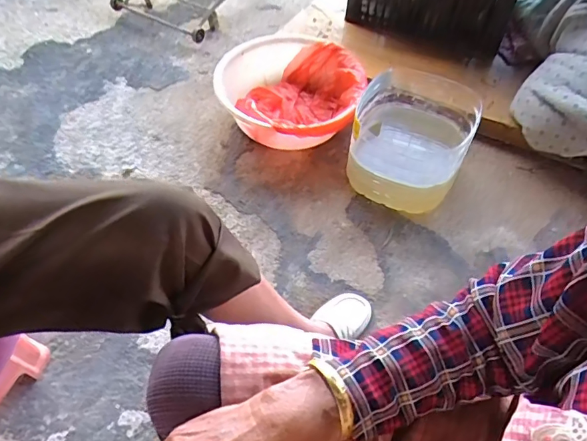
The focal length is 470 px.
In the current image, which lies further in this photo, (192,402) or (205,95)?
(205,95)

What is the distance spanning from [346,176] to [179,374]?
78.9cm

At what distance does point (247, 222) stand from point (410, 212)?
361mm

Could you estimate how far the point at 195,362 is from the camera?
1.280 feet

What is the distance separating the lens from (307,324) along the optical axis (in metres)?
0.779

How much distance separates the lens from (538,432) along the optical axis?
272 millimetres

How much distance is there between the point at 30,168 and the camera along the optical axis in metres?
1.113

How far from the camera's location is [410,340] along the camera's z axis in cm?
38.0

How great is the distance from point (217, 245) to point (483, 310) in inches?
12.13

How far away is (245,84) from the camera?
1302 mm

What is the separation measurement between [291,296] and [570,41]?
2.828 ft

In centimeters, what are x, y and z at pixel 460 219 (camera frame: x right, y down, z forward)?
(37.1, -0.2, 103.4)

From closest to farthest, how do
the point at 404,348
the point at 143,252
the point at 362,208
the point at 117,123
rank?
the point at 404,348 < the point at 143,252 < the point at 362,208 < the point at 117,123

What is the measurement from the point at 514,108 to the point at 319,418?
1000mm

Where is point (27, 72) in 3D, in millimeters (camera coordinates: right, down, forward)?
(-746, -413, 1309)

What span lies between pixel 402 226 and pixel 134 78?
84.4 cm

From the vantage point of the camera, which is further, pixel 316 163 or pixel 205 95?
pixel 205 95

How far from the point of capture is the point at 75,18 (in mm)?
1504

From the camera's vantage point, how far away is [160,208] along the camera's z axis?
48.5 cm

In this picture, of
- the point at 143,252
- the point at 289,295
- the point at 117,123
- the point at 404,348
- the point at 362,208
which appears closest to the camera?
the point at 404,348

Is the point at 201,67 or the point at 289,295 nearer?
the point at 289,295

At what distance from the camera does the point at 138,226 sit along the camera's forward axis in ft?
1.604

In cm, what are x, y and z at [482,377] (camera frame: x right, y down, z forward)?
(15.3, 12.7, 37.7)
